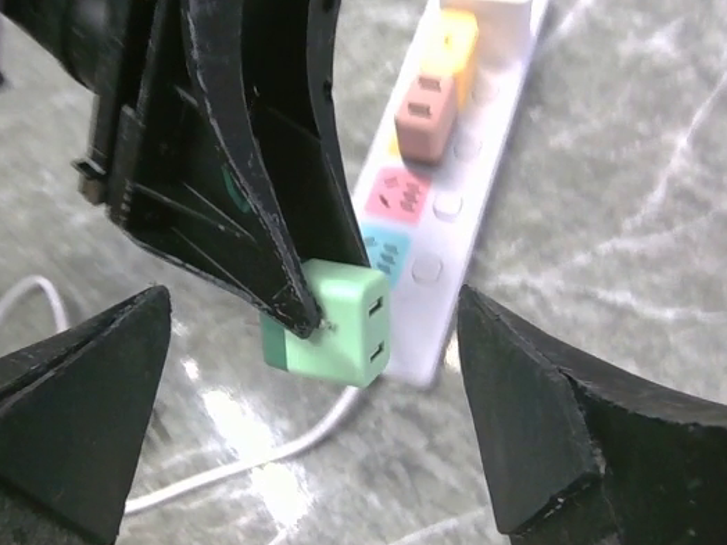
Q: If a background remover erased everything farther away than the nearer of the green USB charger plug seen at [344, 352] and the free pink socket seen at [397, 197], would the green USB charger plug seen at [344, 352] be erased?
A: no
Q: If the photo were a map with north at the top, would the green USB charger plug seen at [344, 352] be north of the free pink socket seen at [397, 197]?
A: no
